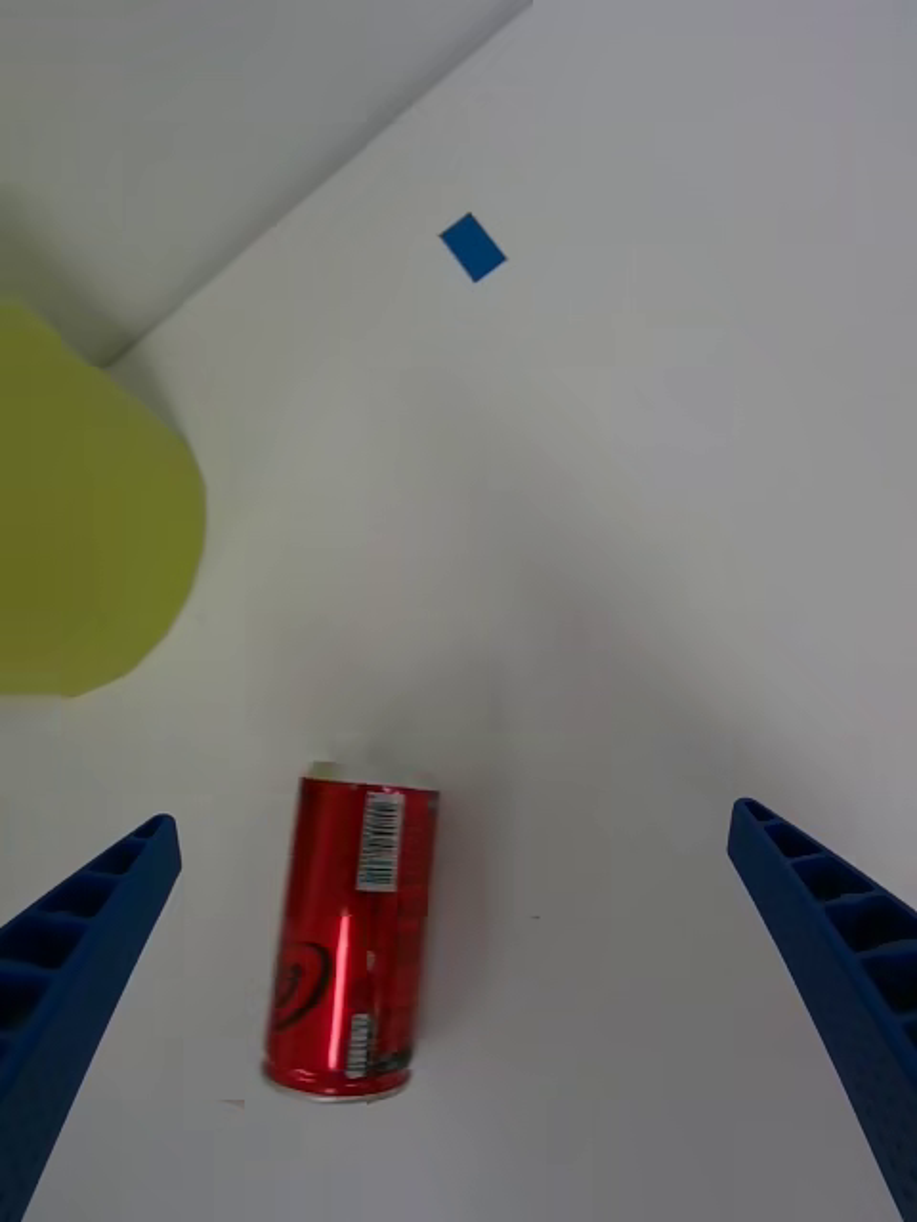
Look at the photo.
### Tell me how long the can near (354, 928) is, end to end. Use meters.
0.100

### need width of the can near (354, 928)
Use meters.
0.050

